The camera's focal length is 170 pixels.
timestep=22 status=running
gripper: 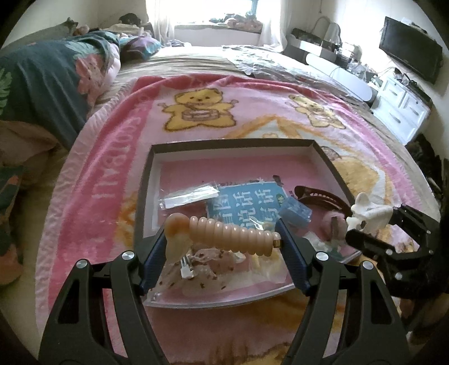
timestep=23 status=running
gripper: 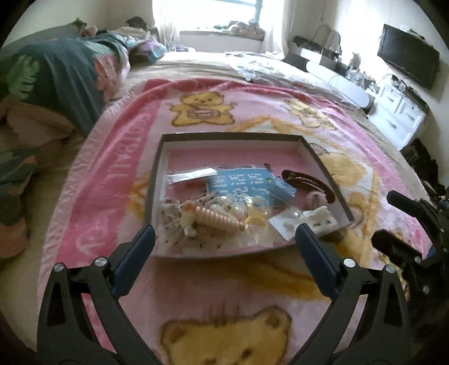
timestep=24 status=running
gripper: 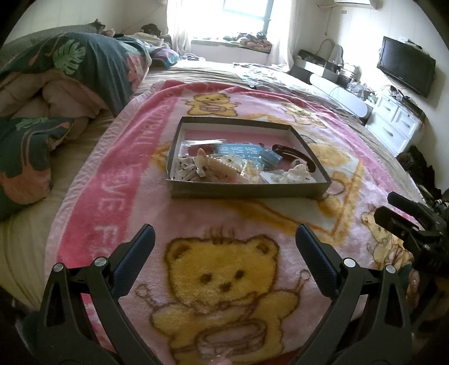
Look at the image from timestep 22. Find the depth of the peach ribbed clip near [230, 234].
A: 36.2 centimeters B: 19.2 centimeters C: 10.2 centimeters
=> C
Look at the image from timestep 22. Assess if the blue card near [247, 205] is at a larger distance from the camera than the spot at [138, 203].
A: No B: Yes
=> B
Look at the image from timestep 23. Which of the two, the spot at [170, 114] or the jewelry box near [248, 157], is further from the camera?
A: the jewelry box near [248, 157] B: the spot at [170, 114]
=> B
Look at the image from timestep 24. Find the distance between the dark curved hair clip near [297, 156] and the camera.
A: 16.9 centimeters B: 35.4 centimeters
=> B
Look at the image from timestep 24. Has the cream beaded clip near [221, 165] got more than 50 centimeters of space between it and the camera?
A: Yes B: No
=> B
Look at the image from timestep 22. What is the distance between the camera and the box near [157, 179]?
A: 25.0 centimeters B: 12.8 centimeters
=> A
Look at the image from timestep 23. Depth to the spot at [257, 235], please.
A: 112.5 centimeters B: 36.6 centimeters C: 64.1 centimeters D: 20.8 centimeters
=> D
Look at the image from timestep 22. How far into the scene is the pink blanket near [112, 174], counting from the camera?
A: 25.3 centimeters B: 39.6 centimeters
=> A
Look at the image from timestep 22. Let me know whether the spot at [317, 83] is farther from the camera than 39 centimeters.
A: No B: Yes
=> B
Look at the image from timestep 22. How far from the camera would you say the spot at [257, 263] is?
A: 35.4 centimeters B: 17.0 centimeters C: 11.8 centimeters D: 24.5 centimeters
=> B
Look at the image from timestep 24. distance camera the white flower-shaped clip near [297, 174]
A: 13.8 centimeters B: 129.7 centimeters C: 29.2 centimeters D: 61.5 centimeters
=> C
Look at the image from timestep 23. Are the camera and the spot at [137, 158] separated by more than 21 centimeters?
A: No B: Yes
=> B
